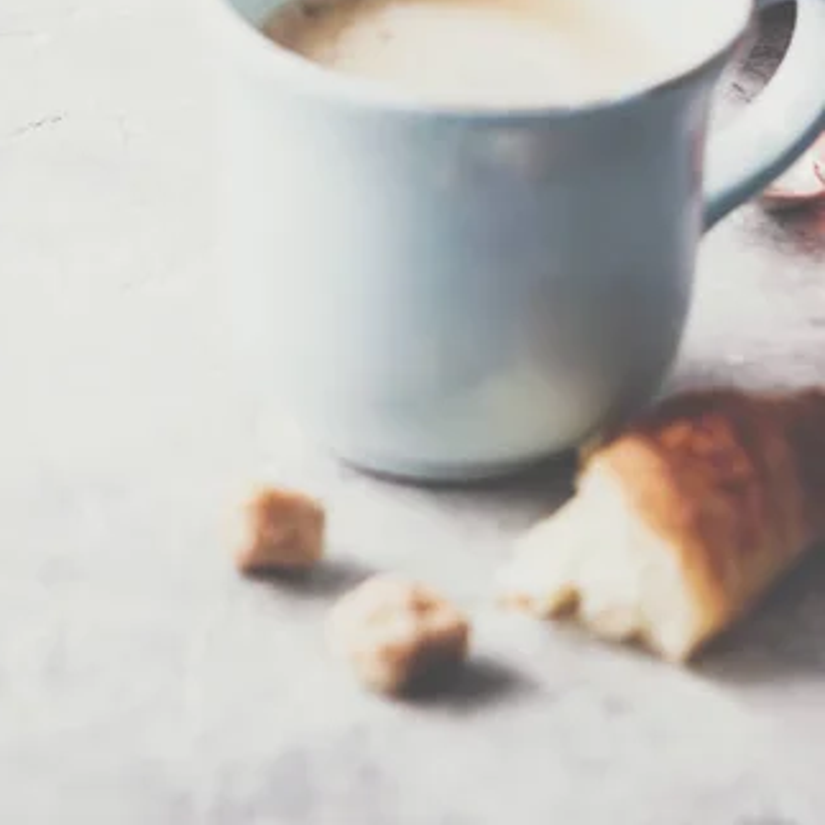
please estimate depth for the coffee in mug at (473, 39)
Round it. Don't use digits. sixty-three centimetres
